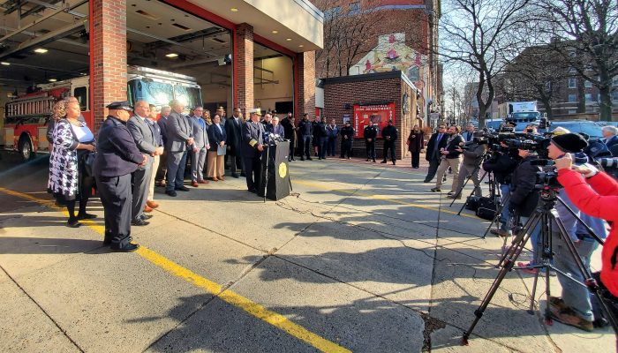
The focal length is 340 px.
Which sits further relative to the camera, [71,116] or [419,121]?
[419,121]

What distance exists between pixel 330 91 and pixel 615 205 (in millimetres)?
16349

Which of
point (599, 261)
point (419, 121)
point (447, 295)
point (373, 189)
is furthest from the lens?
point (419, 121)

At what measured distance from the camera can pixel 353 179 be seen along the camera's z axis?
999 cm

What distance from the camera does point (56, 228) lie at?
489 cm

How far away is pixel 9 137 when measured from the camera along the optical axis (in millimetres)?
12891

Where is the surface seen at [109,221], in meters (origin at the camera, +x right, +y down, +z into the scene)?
(-2.41, 0.54, 4.12)

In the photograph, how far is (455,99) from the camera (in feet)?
207

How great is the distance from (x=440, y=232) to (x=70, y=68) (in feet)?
67.9

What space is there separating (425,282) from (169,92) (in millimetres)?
8169

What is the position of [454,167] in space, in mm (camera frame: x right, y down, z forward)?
(3691, -236, 8695)

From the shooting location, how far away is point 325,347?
2656 millimetres

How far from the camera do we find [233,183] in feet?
27.4

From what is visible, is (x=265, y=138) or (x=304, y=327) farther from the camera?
(x=265, y=138)

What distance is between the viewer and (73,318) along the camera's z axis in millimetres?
2873

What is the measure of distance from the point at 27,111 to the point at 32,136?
1.03m

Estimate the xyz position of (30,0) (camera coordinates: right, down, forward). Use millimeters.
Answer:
(-7543, -4770, 9266)

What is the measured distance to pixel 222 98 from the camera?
1977cm

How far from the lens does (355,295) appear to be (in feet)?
11.3

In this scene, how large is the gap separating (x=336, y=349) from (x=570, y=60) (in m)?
25.5

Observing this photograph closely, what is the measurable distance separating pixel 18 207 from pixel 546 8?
2500 cm

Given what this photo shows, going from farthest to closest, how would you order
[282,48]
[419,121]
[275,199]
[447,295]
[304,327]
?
[419,121]
[282,48]
[275,199]
[447,295]
[304,327]
